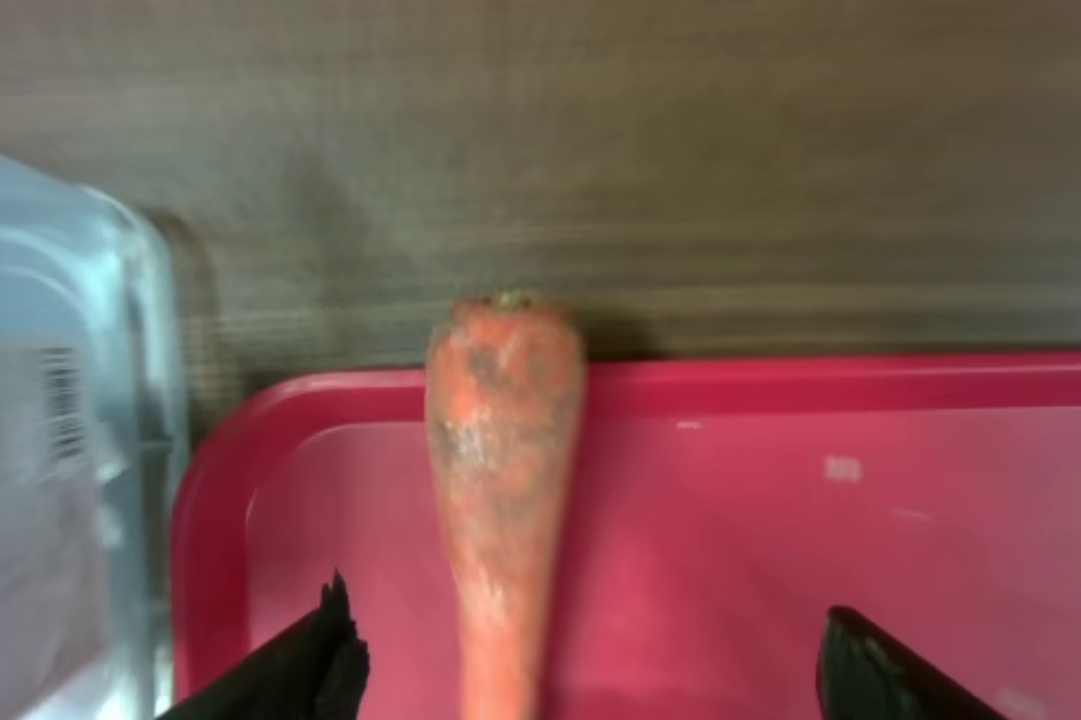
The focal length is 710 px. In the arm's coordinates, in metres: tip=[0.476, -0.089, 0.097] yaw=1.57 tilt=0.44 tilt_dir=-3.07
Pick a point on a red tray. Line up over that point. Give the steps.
Red tray: at (1027, 501)
Spot straight below the gripper: (599, 506)
Offset right in the image ≈ 0.119 m
Offset up in the image ≈ 0.003 m
Image right, in the arm's axes = (cos(yaw), sin(yaw)) = (cos(1.57), sin(1.57)) = (0.001, 1.000)
Image up, in the arm's axes = (-sin(yaw), cos(yaw)) = (-1.000, 0.001)
Move = offset right × image right + offset up × image up = 0.119 × (0.001, 1.000) + 0.003 × (-1.000, 0.001) = (-0.003, 0.119) m
Goal = tip + move = (0.476, -0.089) + (-0.003, 0.119) = (0.473, 0.030) m
Distance to move = √((-0.003)² + 0.119²) = 0.119 m
Lined up already (within 0.02 m)? 0.119 ≥ 0.02, so no
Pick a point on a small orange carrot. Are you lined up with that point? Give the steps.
Small orange carrot: at (505, 360)
Spot straight below the gripper: (599, 506)
Offset right in the image ≈ -0.021 m
Offset up in the image ≈ 0.040 m
Image right, in the arm's axes = (cos(yaw), sin(yaw)) = (cos(1.57), sin(1.57)) = (0.001, 1.000)
Image up, in the arm's axes = (-sin(yaw), cos(yaw)) = (-1.000, 0.001)
Move = offset right × image right + offset up × image up = -0.021 × (0.001, 1.000) + 0.040 × (-1.000, 0.001) = (-0.040, -0.021) m
Goal = tip + move = (0.476, -0.089) + (-0.040, -0.021) = (0.436, -0.110) m
Distance to move = √((-0.040)² + (-0.021)²) = 0.045 m
Lined up (within 0.02 m)? 0.045 ≥ 0.02, so no
